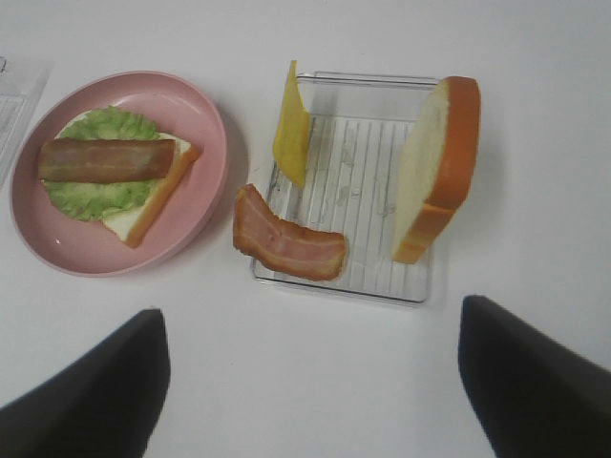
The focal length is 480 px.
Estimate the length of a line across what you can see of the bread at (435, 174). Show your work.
Real size ~ 12.6 cm
Edge pixels: (422, 254), (452, 76)
Apparent size = sqrt((452 - 422)**2 + (254 - 76)**2) = 181 px
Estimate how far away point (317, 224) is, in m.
0.419
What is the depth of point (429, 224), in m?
0.315
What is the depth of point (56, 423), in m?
0.071
